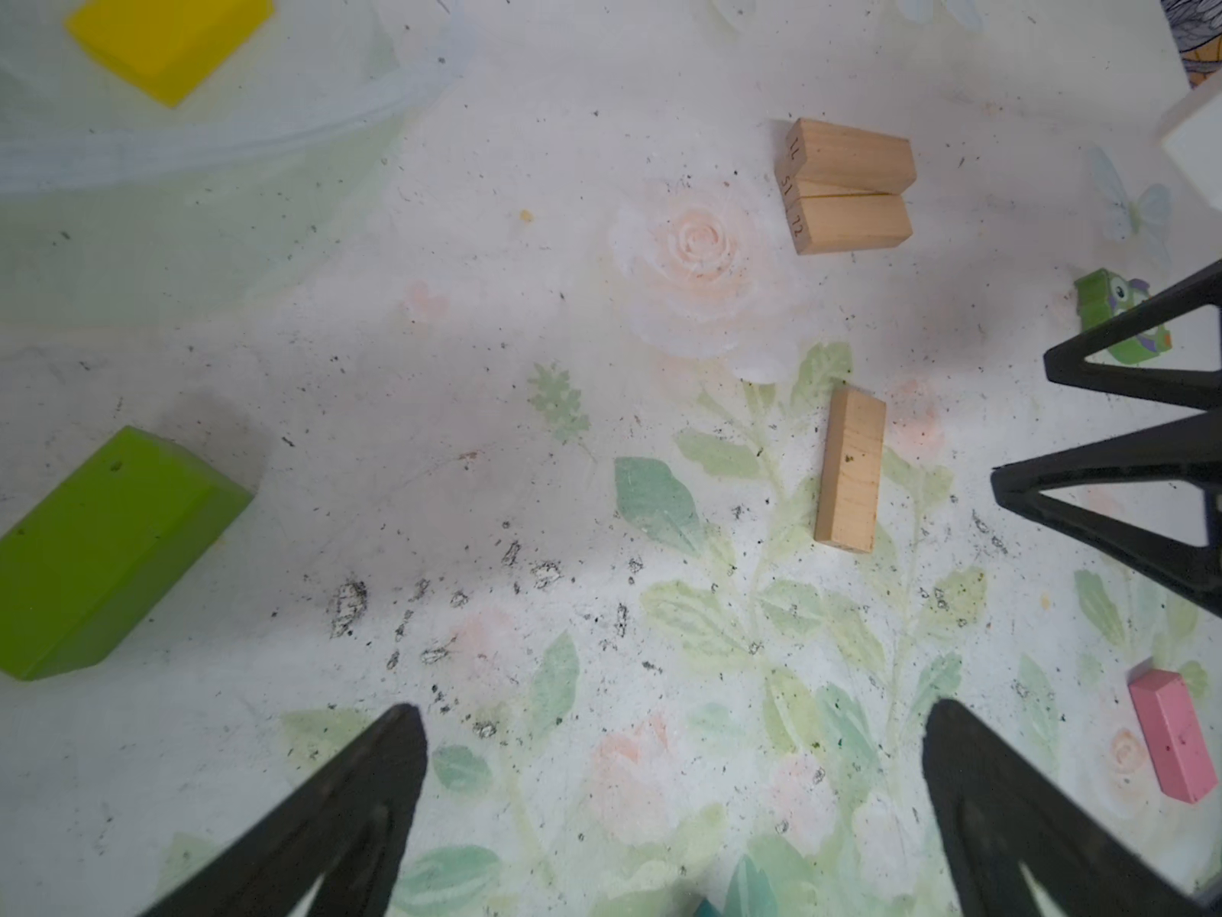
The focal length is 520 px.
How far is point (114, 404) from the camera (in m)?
0.174
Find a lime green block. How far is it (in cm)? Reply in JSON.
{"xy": [72, 578], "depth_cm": 14.1}
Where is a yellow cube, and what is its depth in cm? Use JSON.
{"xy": [159, 43], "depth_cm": 18.8}
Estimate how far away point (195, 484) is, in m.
0.154
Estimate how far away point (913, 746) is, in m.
0.254
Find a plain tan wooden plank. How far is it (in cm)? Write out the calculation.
Location: (857, 412)
Edges: (842, 548), (861, 392)
Size in the image = √((861 − 842)² + (548 − 392)²) = 157 px
True size ≈ 7.6 cm
Depth = focal length × true size ÷ size in the image = 520 × 7.6 ÷ 157 = 25.2 cm
